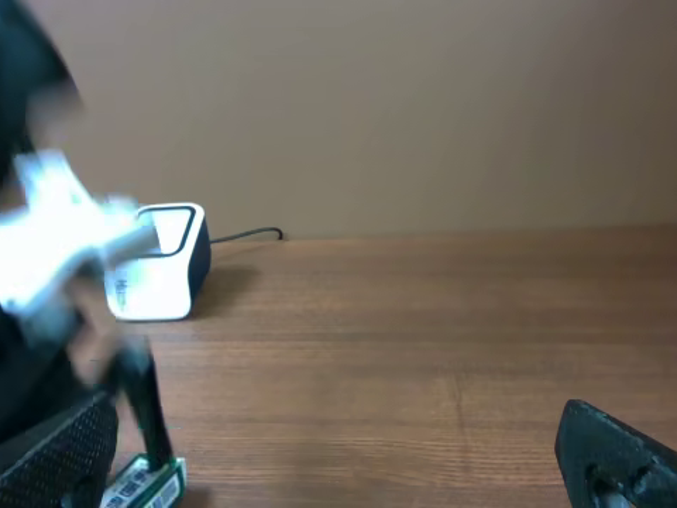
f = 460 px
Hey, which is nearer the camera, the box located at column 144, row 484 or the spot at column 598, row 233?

box located at column 144, row 484

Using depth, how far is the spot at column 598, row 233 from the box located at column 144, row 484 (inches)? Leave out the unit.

22.7

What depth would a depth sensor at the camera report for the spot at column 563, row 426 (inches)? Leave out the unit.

3.7

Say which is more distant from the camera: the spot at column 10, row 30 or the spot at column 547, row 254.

spot at column 547, row 254

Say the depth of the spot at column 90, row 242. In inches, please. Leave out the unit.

7.9

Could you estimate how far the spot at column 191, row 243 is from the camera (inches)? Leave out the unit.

18.8

